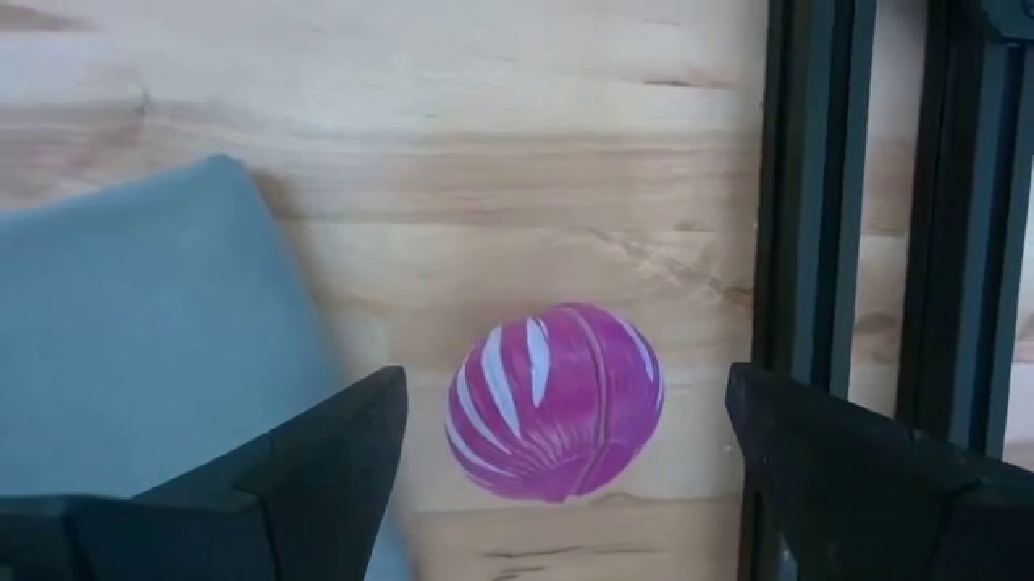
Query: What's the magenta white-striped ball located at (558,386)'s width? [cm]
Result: 5.2 centimetres wide.
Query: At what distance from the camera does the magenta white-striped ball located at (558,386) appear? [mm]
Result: The depth is 116 millimetres.
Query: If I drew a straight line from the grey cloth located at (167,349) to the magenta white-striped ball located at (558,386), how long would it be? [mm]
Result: Estimated: 93 millimetres.
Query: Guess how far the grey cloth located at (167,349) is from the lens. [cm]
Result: Somewhere near 12.4 centimetres.
